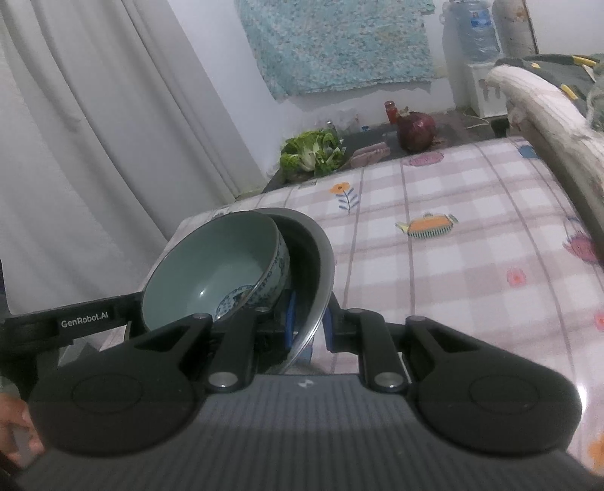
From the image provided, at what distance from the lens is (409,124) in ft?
1.807

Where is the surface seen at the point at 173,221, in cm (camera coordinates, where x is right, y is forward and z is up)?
(-75.9, 149.4, 6.1)

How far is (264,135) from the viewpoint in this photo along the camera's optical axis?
1910 millimetres

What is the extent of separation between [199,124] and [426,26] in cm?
163.9

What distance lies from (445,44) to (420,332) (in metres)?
2.025

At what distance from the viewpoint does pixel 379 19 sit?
4.668 feet

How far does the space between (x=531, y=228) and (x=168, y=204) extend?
5.283ft

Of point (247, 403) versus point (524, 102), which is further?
point (524, 102)

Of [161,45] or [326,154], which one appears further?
[161,45]

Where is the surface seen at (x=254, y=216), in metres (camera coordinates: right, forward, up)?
(-0.034, 0.182, 0.010)

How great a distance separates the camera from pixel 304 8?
1497 mm

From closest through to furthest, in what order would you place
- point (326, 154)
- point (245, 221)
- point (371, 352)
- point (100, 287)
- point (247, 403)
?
point (247, 403), point (371, 352), point (245, 221), point (326, 154), point (100, 287)

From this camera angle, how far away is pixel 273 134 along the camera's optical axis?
6.578ft

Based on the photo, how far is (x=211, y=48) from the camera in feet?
4.829

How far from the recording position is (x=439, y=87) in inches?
63.85

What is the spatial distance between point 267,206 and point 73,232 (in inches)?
42.10

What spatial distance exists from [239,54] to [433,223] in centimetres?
197.0

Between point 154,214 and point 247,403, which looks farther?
point 154,214

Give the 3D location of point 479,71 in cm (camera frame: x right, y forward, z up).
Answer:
(103.3, 125.1, 95.9)

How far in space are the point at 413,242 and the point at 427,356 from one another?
0.274 meters

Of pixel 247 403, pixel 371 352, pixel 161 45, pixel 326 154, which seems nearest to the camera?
pixel 247 403

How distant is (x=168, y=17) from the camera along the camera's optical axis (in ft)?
3.934

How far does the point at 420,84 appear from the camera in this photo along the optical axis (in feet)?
5.438
